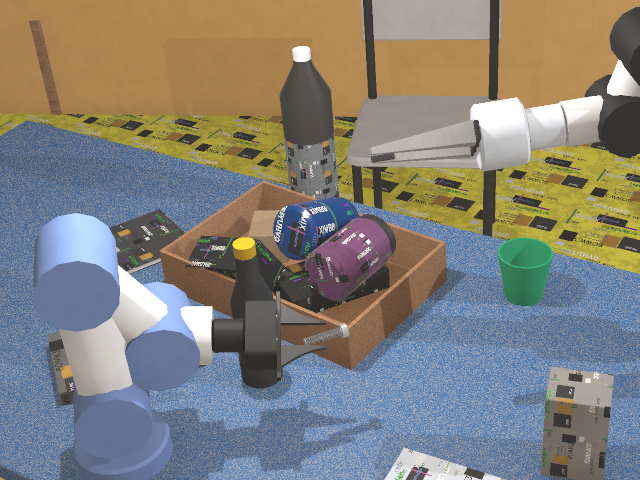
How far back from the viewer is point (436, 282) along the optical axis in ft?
5.331

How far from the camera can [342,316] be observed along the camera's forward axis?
5.216 ft

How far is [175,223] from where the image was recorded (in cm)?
186.2

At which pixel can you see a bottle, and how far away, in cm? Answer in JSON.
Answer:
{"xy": [309, 129], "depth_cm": 172.9}

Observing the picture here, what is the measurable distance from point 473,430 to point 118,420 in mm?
466

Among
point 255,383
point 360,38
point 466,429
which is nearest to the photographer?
point 466,429

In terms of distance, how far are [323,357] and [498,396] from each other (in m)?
0.264

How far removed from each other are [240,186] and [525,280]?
640 mm

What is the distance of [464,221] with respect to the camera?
136.55 inches

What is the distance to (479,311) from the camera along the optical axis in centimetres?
157.9

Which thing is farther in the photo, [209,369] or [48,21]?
[48,21]

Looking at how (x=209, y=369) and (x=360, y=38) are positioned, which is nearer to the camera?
(x=209, y=369)

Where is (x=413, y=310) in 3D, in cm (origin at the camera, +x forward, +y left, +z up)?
(159.0, -14.5, -11.0)

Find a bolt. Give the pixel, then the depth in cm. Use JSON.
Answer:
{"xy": [327, 335], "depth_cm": 133.6}

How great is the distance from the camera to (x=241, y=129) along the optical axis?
4.167 meters

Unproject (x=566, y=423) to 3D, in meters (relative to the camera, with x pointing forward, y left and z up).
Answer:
(1.233, -0.297, -0.221)

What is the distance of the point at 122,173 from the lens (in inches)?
80.12

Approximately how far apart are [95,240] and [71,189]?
2.763 feet

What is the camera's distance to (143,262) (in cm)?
174.6
